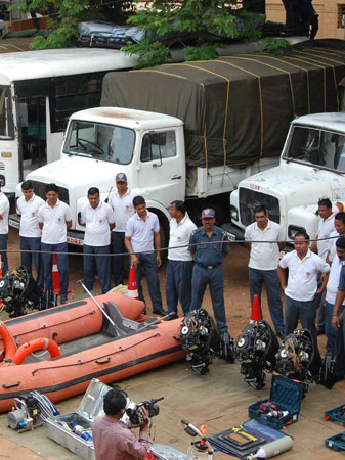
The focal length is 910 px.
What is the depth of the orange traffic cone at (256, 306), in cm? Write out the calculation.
Endpoints: (256, 295), (256, 321)
Actual span ≈ 32.7 cm
Span in the image = 321 − 295 = 26 px
Depth = focal length × actual span / span in the image = 910 × 32.7 / 26 = 1144.5 cm
